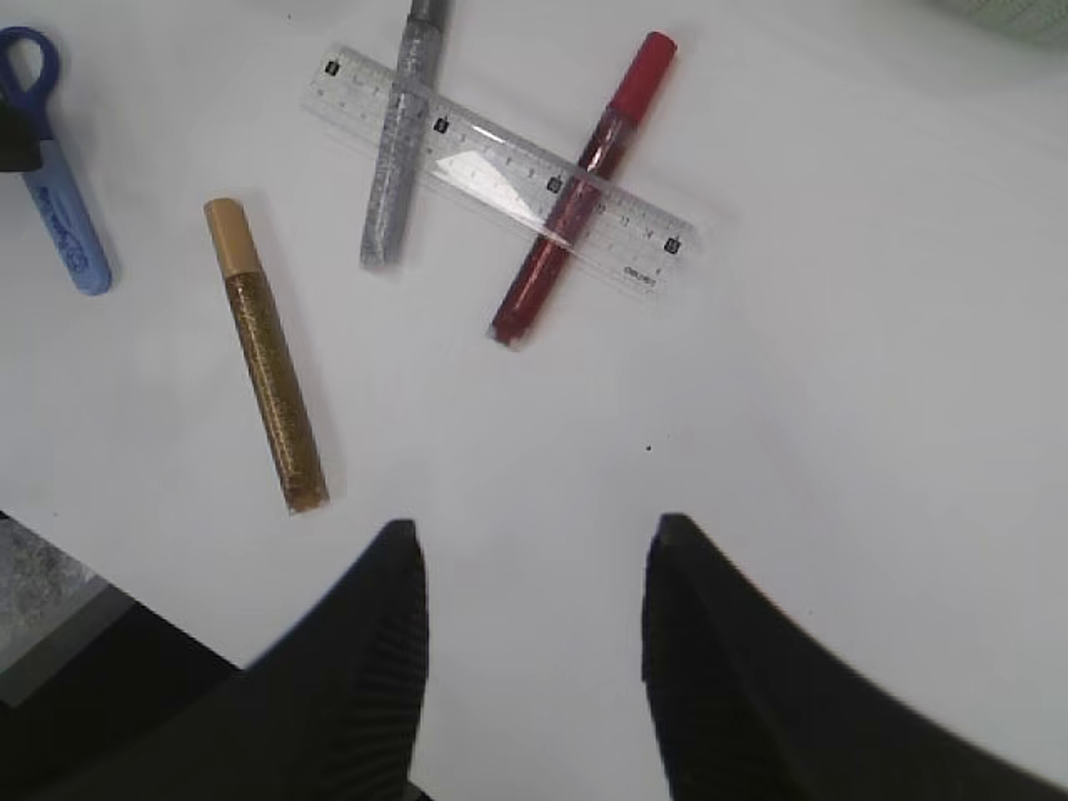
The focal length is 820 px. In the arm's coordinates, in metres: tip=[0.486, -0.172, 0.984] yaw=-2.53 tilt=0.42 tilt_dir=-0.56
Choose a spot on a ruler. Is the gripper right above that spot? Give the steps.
Ruler: pixel (631, 246)
Where the gripper would land: (607, 412)
Error right in the picture ≈ 0.009 m
Error up in the picture ≈ 0.062 m
Picture right, in the arm's axes = (cos(yaw), sin(yaw)) = (cos(-2.53), sin(-2.53)) = (-0.819, -0.574)
Picture up, in the arm's axes = (-sin(yaw), cos(yaw)) = (0.574, -0.819)
Move = error right × picture right + error up × picture up = 0.009 × (-0.819, -0.574) + 0.062 × (0.574, -0.819) = (0.028, -0.056) m
New position = tip + move = (0.486, -0.172) + (0.028, -0.056) = (0.514, -0.228) m
Distance to move = √(0.028² + (-0.056)²) = 0.063 m
Lined up (within 0.02 m)? 0.063 ≥ 0.02, so no
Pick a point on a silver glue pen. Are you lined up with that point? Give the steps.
Silver glue pen: pixel (421, 45)
Where the gripper would land: (607, 412)
Error right in the picture ≈ -0.072 m
Error up in the picture ≈ 0.142 m
Picture right, in the arm's axes = (cos(yaw), sin(yaw)) = (cos(-2.53), sin(-2.53)) = (-0.819, -0.574)
Picture up, in the arm's axes = (-sin(yaw), cos(yaw)) = (0.574, -0.819)
Move = error right × picture right + error up × picture up = -0.072 × (-0.819, -0.574) + 0.142 × (0.574, -0.819) = (0.140, -0.075) m
New position = tip + move = (0.486, -0.172) + (0.140, -0.075) = (0.626, -0.247) m
Distance to move = √(0.140² + (-0.075)²) = 0.159 m
Lined up (within 0.02 m)? 0.159 ≥ 0.02, so no
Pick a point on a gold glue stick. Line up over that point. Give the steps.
Gold glue stick: pixel (284, 413)
Where the gripper would land: (607, 412)
Error right in the picture ≈ -0.127 m
Error up in the picture ≈ 0.000 m
Picture right, in the arm's axes = (cos(yaw), sin(yaw)) = (cos(-2.53), sin(-2.53)) = (-0.819, -0.574)
Picture up, in the arm's axes = (-sin(yaw), cos(yaw)) = (0.574, -0.819)
Move = error right × picture right + error up × picture up = -0.127 × (-0.819, -0.574) + 0.000 × (0.574, -0.819) = (0.104, 0.073) m
New position = tip + move = (0.486, -0.172) + (0.104, 0.073) = (0.590, -0.099) m
Distance to move = √(0.104² + 0.073²) = 0.127 m
Lined up before moving (within 0.02 m)? 0.127 ≥ 0.02, so no
